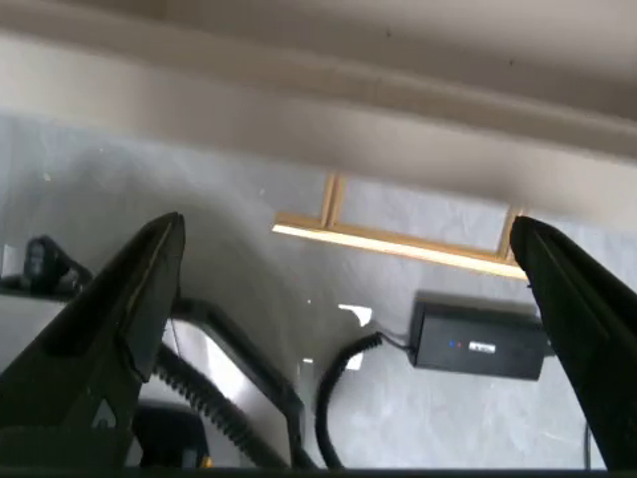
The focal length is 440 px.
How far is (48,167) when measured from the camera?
64.6 cm

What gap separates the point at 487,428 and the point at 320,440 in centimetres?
27.7

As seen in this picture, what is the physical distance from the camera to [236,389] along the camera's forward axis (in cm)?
43.4

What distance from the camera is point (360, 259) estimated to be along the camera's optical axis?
0.67 m

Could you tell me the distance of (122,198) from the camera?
65.2 centimetres

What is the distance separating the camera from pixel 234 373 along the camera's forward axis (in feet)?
1.42

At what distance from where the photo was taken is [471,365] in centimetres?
66.6

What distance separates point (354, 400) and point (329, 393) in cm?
4.2

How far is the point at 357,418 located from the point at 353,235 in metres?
0.30

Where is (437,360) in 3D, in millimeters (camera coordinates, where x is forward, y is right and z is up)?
(666, 183, -188)

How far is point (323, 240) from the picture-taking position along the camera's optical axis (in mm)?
662

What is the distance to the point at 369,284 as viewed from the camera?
2.187 ft

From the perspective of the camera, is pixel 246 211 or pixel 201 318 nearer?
pixel 201 318

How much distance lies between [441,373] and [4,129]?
2.535 feet

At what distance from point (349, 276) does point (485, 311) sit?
0.22 metres

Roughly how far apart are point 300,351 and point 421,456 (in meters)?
0.28

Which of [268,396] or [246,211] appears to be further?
[246,211]

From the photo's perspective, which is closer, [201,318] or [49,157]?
[201,318]

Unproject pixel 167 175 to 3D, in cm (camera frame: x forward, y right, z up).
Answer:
(64.9, -22.7, 9.5)

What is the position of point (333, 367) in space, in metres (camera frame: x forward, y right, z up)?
(0.688, 0.024, -0.204)

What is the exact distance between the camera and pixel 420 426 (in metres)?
0.71
